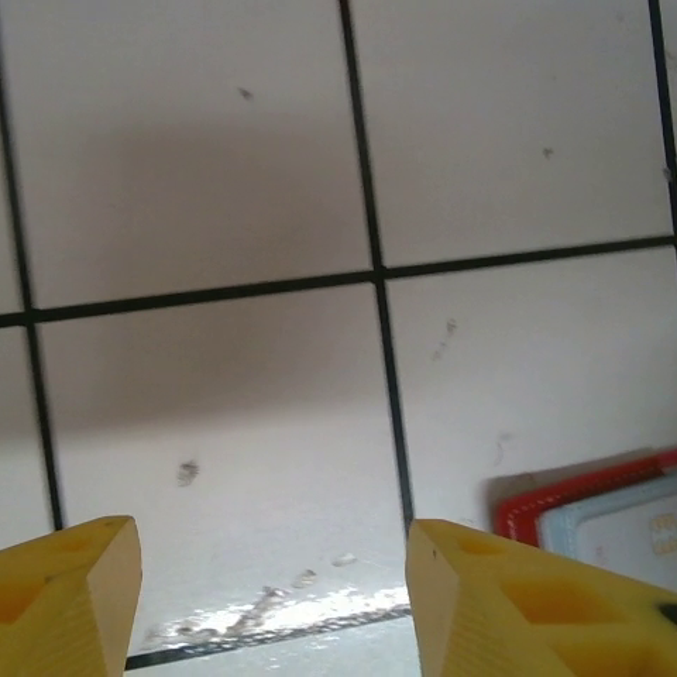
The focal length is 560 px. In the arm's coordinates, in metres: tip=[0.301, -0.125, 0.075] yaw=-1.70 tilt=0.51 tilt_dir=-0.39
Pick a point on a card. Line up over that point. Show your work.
Card: pixel (663, 529)
Going straight down, the gripper lands at: (238, 467)
Gap right in the image ≈ 0.126 m
Gap up in the image ≈ -0.020 m
Image right, in the arm's axes = (cos(yaw), sin(yaw)) = (cos(-1.70), sin(-1.70)) = (-0.129, -0.992)
Image up, in the arm's axes = (-sin(yaw), cos(yaw)) = (0.992, -0.129)
Move = gap right × image right + gap up × image up = 0.126 × (-0.129, -0.992) + (-0.020) × (0.992, -0.129) = (-0.036, -0.122) m
New position = tip + move = (0.301, -0.125) + (-0.036, -0.122) = (0.265, -0.247) m
Length of the move = √((-0.036)² + (-0.122)²) = 0.127 m
Lined up before moving (within 0.02 m)? 0.127 ≥ 0.02, so no
